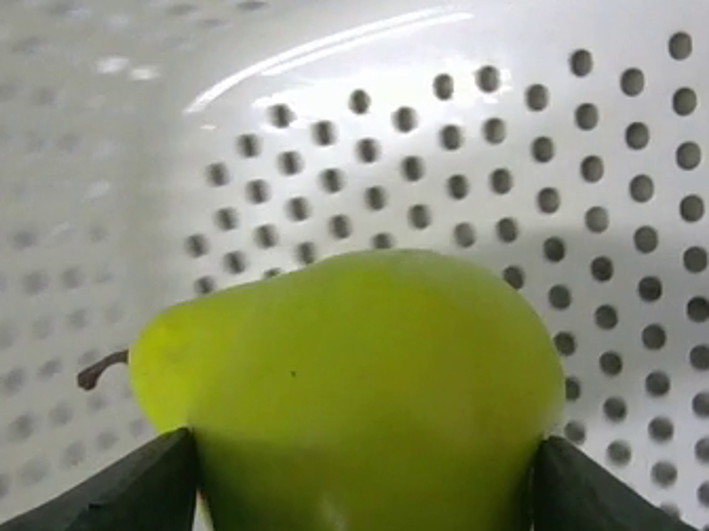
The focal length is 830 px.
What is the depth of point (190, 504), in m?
0.144
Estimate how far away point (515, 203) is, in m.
0.200
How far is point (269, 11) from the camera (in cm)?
19.2
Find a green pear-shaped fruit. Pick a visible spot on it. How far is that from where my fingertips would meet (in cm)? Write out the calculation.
Where the fingertips would meet: at (359, 454), depth ≈ 14.9 cm
Green pear-shaped fruit: at (353, 422), depth ≈ 12.7 cm
Ahead = object depth - fingertip depth = 12.7 - 14.9 = -2.2 cm
Right of the fingertips ≈ 0.0 cm
Down from the fingertips ≈ -0.8 cm
Total distance = √(ahead² + right² + down²) = √((-2.2)² + 0.0² + (-0.8)²) = 2.3 cm
